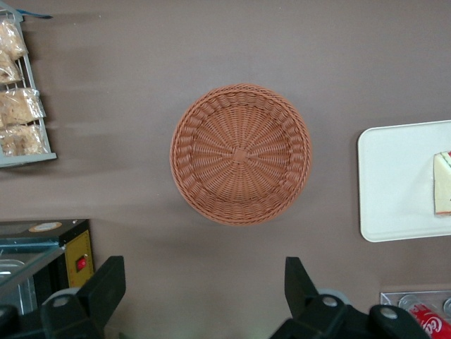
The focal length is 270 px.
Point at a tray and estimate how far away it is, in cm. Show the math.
Location: (394, 183)
Opposite edges: (403, 125), (407, 239)
Span in pixels = sqrt((407 - 403)^2 + (239 - 125)^2) = 114 px
Physical span ≈ 26.6 cm
Depth = focal length * physical span / span in pixels = 270 * 26.6 / 114 = 63.0 cm
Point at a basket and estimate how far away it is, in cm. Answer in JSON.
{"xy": [241, 153], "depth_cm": 60.7}
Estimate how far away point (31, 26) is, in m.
0.589
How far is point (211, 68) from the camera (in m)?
0.595
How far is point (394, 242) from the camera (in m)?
0.645
